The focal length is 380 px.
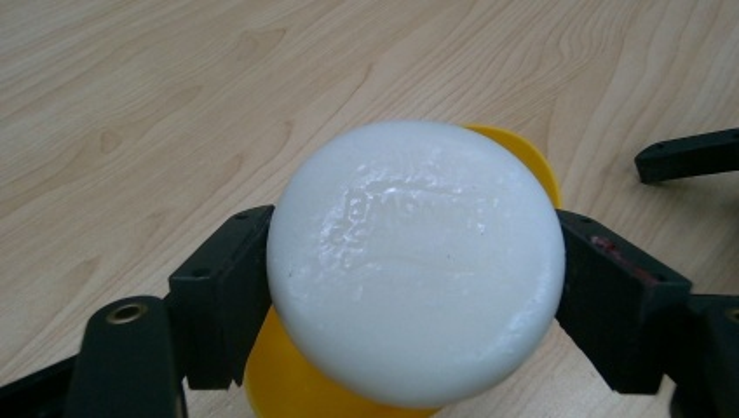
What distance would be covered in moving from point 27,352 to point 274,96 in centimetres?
16.6

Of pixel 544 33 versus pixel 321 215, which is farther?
pixel 544 33

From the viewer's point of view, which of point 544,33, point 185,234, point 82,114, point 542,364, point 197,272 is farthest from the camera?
point 544,33

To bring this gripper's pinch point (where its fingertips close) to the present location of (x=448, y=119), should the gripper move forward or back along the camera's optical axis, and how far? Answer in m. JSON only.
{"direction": "forward", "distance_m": 0.103}

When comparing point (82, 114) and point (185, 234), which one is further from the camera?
point (82, 114)

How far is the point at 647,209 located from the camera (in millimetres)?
193

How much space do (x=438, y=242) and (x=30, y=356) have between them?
0.18 metres

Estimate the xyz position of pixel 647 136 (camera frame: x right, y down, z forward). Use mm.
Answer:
(158, -42, 214)

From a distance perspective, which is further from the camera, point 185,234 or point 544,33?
point 544,33

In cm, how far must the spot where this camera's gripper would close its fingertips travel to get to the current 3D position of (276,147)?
11.7

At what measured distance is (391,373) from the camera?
0.07 m

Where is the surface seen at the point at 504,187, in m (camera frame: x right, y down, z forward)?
(0.028, -0.005, 0.080)

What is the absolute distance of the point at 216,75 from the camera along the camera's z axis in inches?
8.93

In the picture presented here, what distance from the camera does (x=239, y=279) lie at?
73 millimetres

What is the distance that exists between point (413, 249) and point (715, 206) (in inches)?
8.21

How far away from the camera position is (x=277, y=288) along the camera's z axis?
76mm

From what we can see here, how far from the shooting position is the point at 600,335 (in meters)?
0.07

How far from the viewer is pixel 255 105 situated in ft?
0.71

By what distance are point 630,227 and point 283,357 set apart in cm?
17.7

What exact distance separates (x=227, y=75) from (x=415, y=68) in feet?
0.38

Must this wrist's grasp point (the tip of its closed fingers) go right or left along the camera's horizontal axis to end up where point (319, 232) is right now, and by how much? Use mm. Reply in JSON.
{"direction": "left", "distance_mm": 20}

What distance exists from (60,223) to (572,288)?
219 mm

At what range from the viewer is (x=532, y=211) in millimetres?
79

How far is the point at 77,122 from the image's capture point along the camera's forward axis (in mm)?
209

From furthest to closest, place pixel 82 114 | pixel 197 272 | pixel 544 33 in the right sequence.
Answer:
pixel 544 33 > pixel 82 114 > pixel 197 272

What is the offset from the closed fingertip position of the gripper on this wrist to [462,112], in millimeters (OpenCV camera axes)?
(44, -64, 106)

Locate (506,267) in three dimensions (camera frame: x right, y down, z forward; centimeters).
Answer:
(2.7, 1.1, 7.4)
